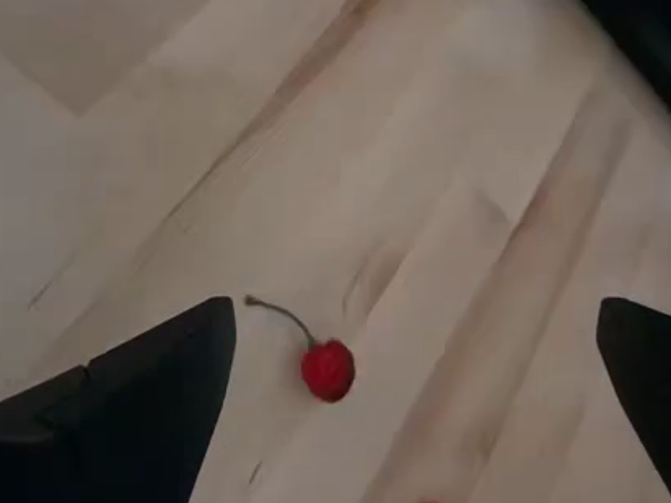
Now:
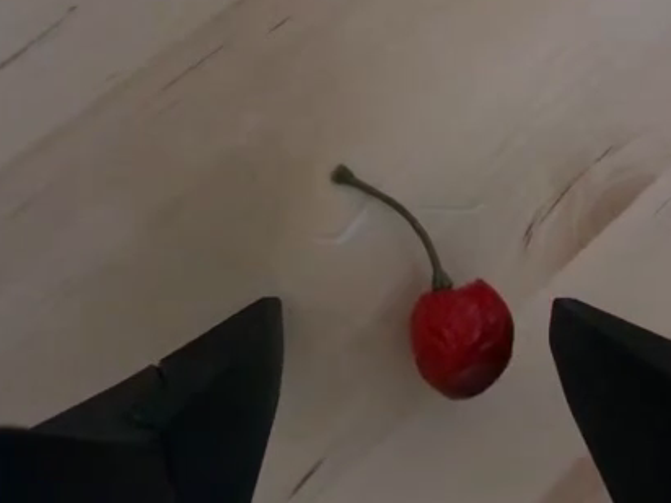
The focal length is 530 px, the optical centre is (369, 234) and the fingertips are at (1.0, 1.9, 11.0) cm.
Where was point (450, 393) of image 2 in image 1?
[327, 399]
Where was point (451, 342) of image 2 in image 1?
[323, 374]
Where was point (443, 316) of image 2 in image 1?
[317, 361]
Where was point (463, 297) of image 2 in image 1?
[325, 349]
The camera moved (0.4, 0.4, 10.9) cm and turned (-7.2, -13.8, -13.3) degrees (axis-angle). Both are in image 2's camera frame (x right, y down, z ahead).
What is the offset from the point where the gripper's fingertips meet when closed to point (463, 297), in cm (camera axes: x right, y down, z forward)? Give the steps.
Match in image 1: (325, 349)
Lens distortion: too large to triangulate
Depth ≈ 10.1 cm
Right of the camera = (x - centre x) × depth / focal length = (463 - 369) × 10.1 / 530 = 1.8 cm
Down from the camera = (y - centre y) × depth / focal length = (297 - 234) × 10.1 / 530 = 1.2 cm
From the fingertips = (right, down, depth) - fingertips = (1.8, 1.2, 10.1) - (1.0, 1.9, 11.0) = (0.8, -0.7, -0.9) cm
Between the fingers? yes
